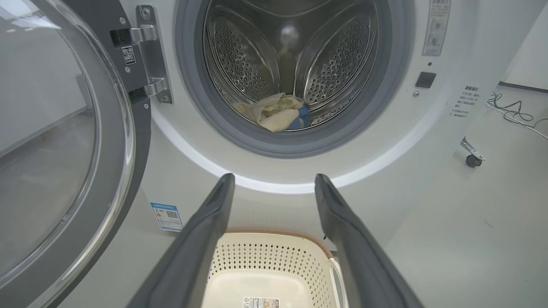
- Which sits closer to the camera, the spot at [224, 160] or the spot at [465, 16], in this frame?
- the spot at [465, 16]
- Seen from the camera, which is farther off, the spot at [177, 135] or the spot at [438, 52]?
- the spot at [177, 135]
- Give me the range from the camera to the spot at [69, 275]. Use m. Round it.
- ~0.16 metres
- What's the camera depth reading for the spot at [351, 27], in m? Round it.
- ~0.31 metres
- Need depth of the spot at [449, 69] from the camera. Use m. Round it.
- ~0.28 metres
